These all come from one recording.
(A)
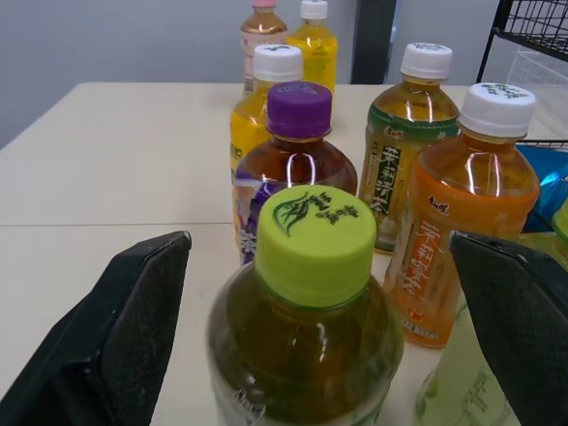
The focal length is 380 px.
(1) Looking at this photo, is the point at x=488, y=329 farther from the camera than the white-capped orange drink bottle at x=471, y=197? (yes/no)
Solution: no
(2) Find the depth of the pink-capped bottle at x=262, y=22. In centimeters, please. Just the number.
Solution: 45.8
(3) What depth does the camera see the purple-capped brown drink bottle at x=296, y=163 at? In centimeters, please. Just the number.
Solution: 17.4
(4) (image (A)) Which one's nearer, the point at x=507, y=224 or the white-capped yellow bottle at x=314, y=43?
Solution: point at x=507, y=224
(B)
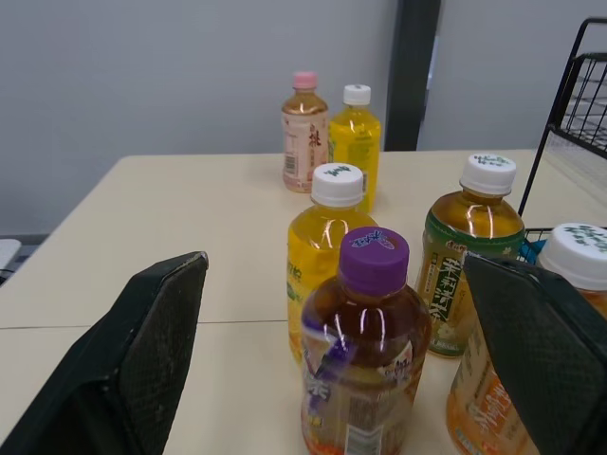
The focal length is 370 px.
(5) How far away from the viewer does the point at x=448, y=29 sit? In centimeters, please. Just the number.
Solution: 68.3
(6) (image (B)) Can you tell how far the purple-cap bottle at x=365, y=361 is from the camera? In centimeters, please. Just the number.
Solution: 15.8
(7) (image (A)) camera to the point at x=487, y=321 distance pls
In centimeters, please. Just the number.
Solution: 8.4
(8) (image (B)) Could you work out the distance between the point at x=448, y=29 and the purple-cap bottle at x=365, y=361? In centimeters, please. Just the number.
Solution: 71.5
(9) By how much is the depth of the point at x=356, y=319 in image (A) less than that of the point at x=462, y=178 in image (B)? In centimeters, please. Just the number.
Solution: 13.2
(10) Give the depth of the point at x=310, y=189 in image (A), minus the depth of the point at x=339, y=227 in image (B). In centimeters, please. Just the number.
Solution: -11.3
